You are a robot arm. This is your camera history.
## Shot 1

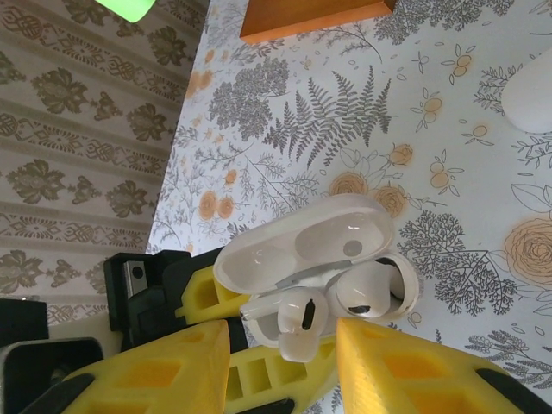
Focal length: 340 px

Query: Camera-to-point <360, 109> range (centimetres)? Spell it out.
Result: Thirty-one centimetres.
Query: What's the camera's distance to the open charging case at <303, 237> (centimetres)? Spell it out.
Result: Ten centimetres.
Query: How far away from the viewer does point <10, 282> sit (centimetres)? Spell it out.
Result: Fifty-one centimetres.
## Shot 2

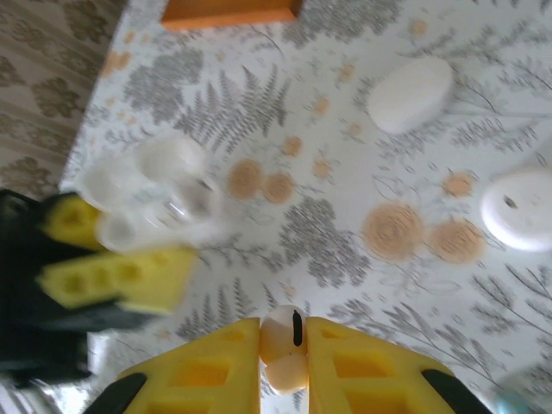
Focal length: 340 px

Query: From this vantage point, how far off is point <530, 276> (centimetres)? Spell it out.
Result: Nineteen centimetres.
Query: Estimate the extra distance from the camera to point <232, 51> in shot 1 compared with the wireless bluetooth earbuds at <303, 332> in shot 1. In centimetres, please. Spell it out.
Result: Thirty-eight centimetres.
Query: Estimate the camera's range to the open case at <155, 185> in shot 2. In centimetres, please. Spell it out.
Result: Fourteen centimetres.
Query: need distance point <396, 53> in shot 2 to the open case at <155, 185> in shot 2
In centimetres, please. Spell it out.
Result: Twenty-three centimetres.
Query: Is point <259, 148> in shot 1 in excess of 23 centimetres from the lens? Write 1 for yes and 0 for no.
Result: 1
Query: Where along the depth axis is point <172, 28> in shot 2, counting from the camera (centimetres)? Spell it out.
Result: Forty-four centimetres.
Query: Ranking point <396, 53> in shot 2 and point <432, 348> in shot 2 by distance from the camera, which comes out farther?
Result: Point <396, 53> in shot 2.
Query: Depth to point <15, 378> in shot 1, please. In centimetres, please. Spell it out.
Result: Eight centimetres.
